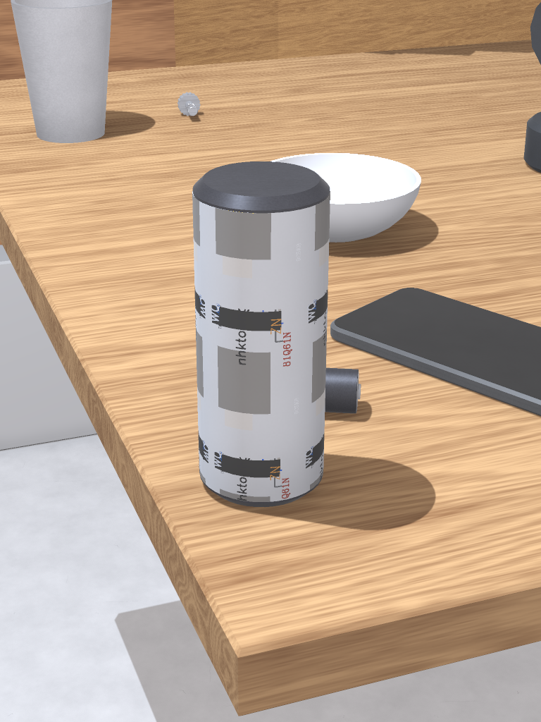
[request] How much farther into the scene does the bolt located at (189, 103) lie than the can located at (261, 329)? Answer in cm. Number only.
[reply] 59.3
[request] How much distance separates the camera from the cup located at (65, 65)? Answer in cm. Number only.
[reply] 97.3
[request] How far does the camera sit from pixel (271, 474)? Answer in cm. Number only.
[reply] 50.6
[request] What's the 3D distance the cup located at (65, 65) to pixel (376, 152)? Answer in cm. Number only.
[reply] 25.2
